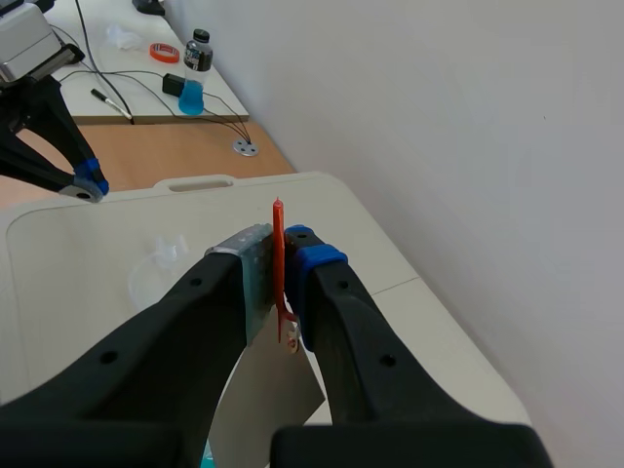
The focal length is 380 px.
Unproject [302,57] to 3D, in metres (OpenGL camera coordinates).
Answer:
(-0.037, 0.440, -0.955)

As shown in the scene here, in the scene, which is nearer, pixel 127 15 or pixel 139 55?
pixel 139 55

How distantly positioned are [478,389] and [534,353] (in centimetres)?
19.7

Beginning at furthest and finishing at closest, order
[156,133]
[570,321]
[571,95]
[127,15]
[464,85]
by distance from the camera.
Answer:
[127,15] > [156,133] > [464,85] > [570,321] > [571,95]

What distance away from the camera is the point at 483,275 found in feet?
2.253

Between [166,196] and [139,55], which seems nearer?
[166,196]

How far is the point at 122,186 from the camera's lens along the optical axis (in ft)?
2.708

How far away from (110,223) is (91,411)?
49.8 centimetres

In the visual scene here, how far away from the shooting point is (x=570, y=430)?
0.616m

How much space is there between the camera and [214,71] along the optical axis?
1.284 metres

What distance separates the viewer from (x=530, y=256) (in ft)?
2.014

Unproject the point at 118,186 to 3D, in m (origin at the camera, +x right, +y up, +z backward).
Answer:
(-0.431, 0.098, -0.822)

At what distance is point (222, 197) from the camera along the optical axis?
23.23 inches

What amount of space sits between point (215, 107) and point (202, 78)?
0.389 ft

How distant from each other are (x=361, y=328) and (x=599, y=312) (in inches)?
24.93

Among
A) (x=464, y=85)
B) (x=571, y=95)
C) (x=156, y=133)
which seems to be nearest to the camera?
(x=571, y=95)

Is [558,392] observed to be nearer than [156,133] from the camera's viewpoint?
Yes

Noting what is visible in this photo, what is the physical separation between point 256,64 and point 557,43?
822mm

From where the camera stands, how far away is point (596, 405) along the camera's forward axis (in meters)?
0.578

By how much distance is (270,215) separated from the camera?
23.66 inches

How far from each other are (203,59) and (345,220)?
0.628 meters

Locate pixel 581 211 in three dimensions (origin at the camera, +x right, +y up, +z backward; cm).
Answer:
(38.1, 3.0, -54.4)

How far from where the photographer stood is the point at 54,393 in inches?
2.19
